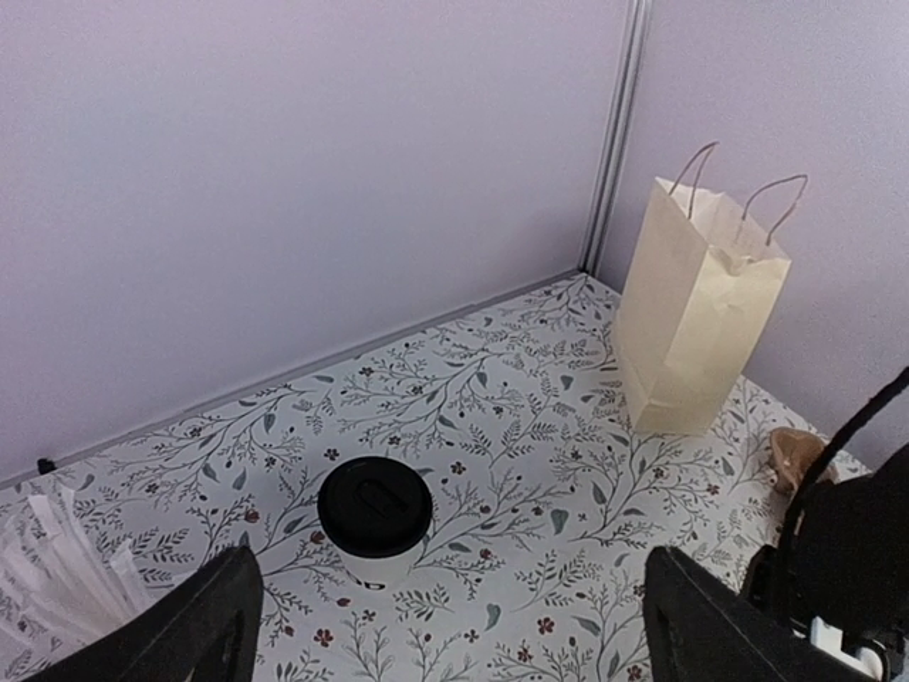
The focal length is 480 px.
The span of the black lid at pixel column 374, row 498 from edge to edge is 8.5 cm.
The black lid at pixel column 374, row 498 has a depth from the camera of 34.8 cm.
